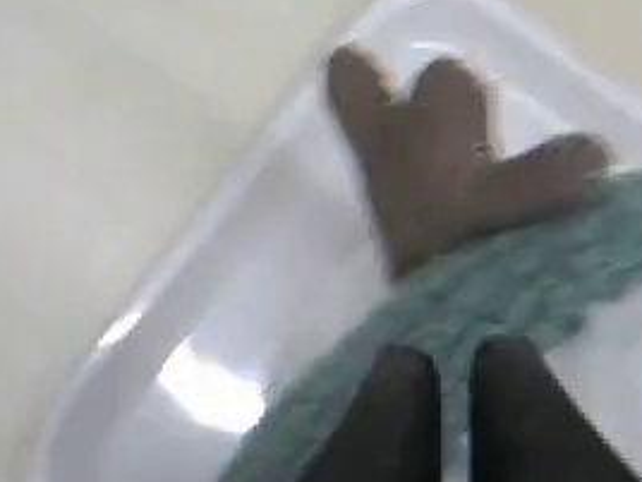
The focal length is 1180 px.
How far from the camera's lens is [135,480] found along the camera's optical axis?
333mm

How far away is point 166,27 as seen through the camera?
360 mm

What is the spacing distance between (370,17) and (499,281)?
0.184 meters

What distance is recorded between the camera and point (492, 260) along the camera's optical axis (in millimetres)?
197

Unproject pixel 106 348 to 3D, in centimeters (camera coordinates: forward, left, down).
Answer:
(33.7, 5.9, 3.0)

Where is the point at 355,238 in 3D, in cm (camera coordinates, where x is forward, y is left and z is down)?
(34.9, -1.0, -0.1)

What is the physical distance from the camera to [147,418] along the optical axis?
0.337 metres

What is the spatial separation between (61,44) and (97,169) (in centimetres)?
4.0

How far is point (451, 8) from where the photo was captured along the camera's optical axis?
14.18 inches

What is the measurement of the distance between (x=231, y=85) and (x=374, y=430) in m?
0.269

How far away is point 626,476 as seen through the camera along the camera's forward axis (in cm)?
8.8

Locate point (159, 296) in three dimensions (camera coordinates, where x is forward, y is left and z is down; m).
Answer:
(0.341, 0.046, 0.015)

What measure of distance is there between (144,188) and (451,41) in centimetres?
10.4

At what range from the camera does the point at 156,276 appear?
1.124 ft

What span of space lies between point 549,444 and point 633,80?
0.948 ft

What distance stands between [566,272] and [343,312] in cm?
16.4

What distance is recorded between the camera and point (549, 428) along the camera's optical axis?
9.6 cm

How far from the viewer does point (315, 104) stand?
1.163ft
